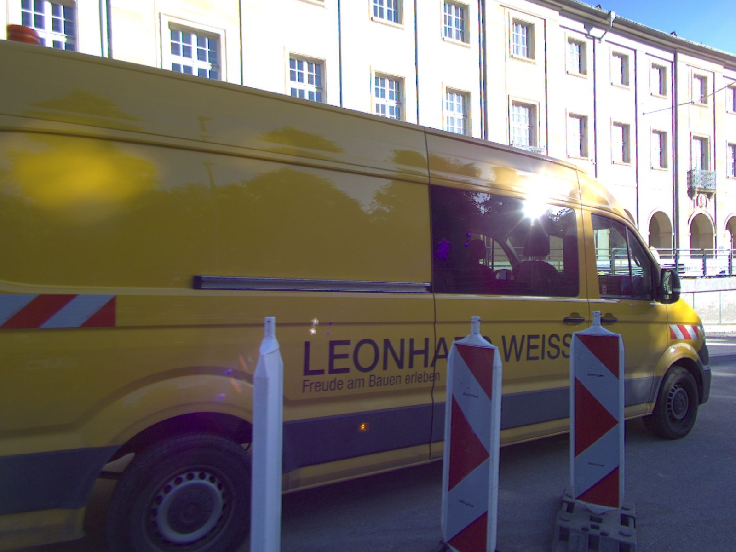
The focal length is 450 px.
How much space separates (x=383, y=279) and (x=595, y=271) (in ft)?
4.84

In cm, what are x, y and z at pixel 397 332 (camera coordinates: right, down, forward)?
(19, 34, 282)

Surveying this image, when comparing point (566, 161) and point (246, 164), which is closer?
point (246, 164)

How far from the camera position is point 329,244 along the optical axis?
8.73ft

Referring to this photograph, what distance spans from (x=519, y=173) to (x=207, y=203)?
231 cm

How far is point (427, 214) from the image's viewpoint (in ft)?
9.77

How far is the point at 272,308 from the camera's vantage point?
2.46m

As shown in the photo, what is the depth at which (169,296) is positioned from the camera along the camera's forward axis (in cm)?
225

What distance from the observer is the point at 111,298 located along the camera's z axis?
6.97 feet

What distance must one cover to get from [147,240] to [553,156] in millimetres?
3005

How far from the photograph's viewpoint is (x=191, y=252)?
2329mm

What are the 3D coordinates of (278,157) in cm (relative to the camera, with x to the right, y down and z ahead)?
(-49, -63, 255)

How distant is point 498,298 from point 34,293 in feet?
8.67

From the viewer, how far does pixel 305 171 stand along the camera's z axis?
2.64 metres

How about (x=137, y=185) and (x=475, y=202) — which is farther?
(x=475, y=202)

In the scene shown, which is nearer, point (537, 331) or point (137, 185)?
point (137, 185)

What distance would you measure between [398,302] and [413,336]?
236 millimetres

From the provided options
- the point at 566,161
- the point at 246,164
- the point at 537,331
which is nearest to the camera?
the point at 246,164

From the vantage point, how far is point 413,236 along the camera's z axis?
9.69ft

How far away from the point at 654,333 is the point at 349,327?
3.23m

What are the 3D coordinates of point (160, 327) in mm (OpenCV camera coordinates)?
(-986, 235, 2220)

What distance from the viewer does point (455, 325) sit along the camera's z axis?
9.97 ft

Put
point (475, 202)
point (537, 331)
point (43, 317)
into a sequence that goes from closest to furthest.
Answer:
point (43, 317), point (475, 202), point (537, 331)
